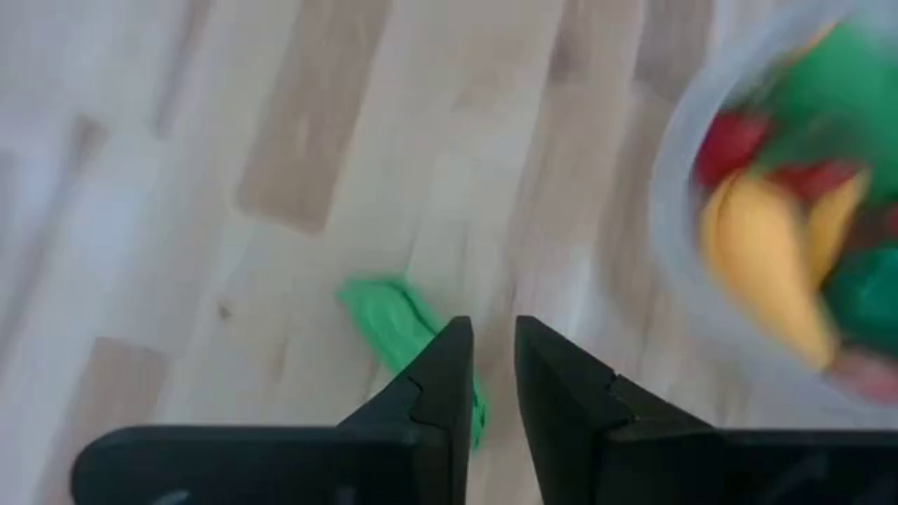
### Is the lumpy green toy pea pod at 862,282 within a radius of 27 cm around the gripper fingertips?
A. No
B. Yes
B

